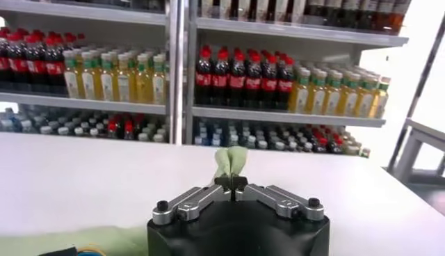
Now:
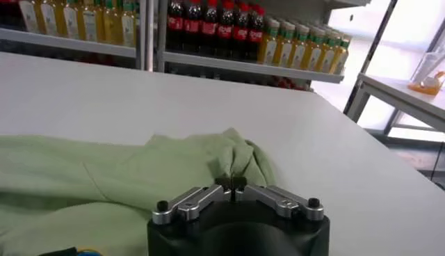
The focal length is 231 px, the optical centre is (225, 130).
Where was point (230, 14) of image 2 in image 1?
[258, 67]
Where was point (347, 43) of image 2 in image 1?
[386, 85]
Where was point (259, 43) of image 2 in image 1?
[289, 92]
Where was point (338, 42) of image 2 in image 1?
[376, 84]
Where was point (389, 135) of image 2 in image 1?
[442, 175]
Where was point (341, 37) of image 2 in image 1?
[378, 79]
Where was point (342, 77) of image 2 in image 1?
[384, 121]
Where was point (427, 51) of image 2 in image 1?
out of view
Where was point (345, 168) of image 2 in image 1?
out of view
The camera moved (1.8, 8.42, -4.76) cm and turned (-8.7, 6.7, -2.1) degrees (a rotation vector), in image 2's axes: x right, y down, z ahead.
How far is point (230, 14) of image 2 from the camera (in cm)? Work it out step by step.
Same point in image 1: (258, 67)
Lens distortion: small
With the camera's turn undone = (258, 67) rotated by (8.7, -6.7, 2.1) degrees = (235, 29)
Disparity in y = 29 - 14 = 15 px
Pixels from centre = 29 - 130 = -101 px
Depth = (focal length × move down - pixels from centre × move ahead) / disparity = (231 × 8.42 - (-101) × (-4.76)) / 15 = (1945.02 - 480.76) / 15 = 1464.26 / 15 = 97.6 cm
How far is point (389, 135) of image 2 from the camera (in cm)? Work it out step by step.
Same point in image 1: (442, 175)
Lens distortion: small
With the camera's turn undone = (442, 175) rotated by (8.7, -6.7, 2.1) degrees = (392, 143)
Disparity in y = 143 - 135 = 8 px, too small to triangulate
Estimated depth ≈ 224.5 cm
